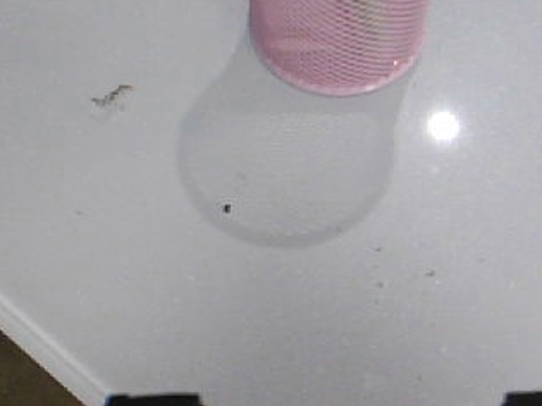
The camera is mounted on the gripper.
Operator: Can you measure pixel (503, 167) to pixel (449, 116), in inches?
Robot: About 1.3 in
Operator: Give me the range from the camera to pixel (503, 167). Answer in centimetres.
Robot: About 35.9 cm
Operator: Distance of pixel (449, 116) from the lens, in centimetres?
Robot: About 37.1 cm
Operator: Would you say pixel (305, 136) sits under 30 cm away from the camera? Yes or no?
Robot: No
